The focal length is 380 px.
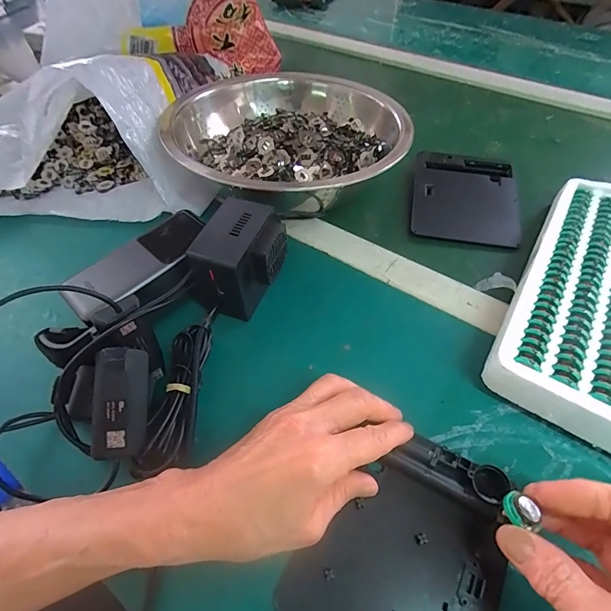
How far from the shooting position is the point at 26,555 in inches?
7.94

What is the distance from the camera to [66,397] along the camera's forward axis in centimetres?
26.9

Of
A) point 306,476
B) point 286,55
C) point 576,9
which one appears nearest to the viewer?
point 306,476

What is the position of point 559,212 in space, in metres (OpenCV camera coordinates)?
(0.249, -0.091, 0.375)

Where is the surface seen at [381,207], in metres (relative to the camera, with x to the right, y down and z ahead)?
(0.085, -0.109, 0.427)

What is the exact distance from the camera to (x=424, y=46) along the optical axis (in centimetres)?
71.4

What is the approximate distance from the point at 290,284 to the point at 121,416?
7.05 inches

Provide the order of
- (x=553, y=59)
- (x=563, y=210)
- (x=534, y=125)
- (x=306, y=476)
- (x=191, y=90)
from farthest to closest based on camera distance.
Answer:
(x=553, y=59), (x=534, y=125), (x=191, y=90), (x=563, y=210), (x=306, y=476)

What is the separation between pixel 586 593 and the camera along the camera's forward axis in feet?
0.537

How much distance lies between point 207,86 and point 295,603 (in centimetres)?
52.5

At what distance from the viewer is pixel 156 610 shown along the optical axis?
219 mm

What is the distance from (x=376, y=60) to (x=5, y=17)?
0.961 meters

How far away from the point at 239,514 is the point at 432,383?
6.73 inches

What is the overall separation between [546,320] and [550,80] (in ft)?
1.767

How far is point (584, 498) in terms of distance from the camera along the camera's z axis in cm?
18.4

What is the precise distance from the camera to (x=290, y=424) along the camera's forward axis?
220 mm

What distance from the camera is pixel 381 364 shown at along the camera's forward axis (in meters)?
0.307

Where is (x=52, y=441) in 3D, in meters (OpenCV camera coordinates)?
(-0.189, 0.102, 0.286)

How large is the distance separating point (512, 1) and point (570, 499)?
2.126 meters

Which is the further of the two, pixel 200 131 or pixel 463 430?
pixel 200 131

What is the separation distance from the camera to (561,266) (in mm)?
331

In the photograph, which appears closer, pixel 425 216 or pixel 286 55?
pixel 425 216

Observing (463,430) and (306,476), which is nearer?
(306,476)
